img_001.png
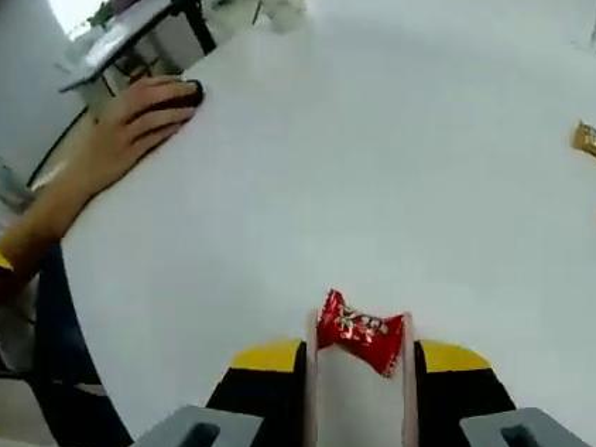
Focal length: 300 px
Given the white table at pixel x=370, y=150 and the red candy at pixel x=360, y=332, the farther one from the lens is the white table.
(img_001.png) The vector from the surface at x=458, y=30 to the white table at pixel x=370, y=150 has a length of 8.6 in.
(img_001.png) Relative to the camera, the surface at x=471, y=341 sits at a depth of 4.7 in.
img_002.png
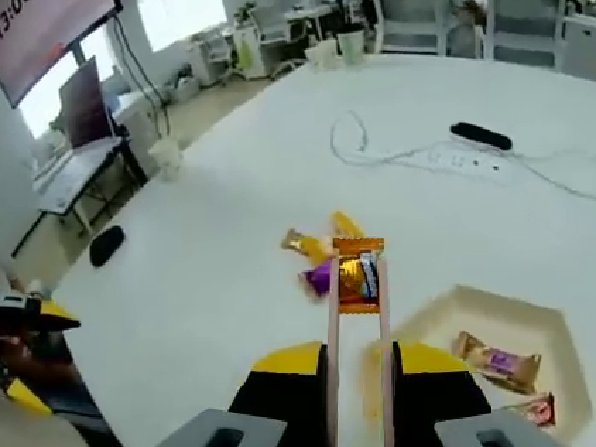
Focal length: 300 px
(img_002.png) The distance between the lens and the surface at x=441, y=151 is 17.4 in.
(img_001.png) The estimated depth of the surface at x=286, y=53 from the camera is 12.6 in.
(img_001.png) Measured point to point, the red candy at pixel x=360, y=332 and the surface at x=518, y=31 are 14.5 in apart.
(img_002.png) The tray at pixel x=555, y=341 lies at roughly 7.2 in from the camera.
